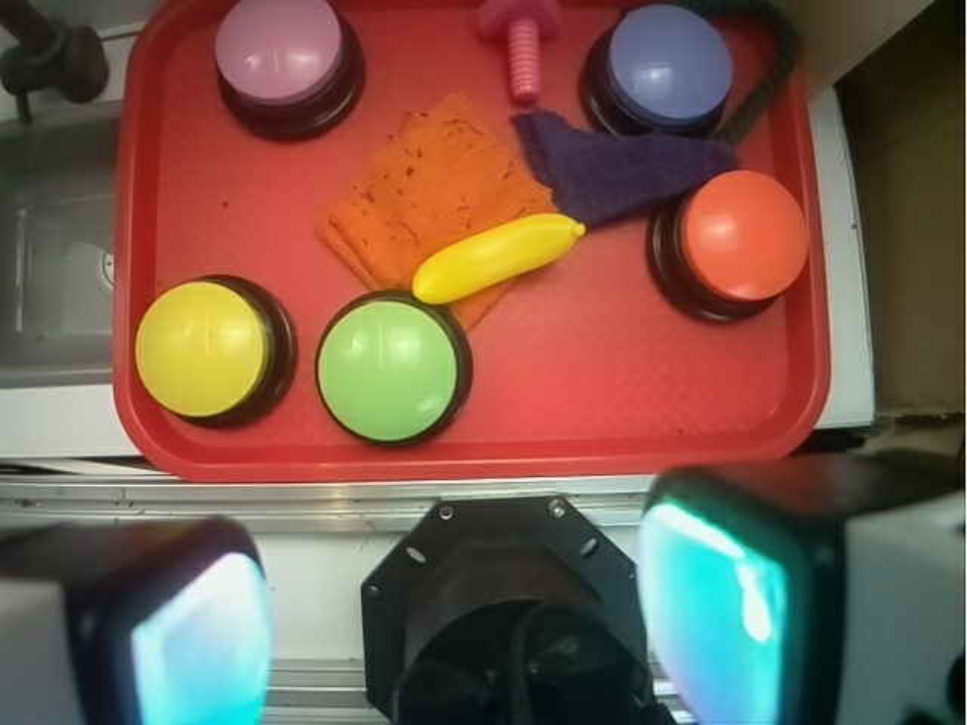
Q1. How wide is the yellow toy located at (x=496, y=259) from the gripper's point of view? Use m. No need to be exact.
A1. Approximately 0.03 m.

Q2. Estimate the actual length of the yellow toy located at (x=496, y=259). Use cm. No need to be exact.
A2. Roughly 9 cm.

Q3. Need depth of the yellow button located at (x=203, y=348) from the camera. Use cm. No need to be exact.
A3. Looks like 25 cm.

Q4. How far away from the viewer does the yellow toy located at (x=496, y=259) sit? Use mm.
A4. Its depth is about 248 mm.

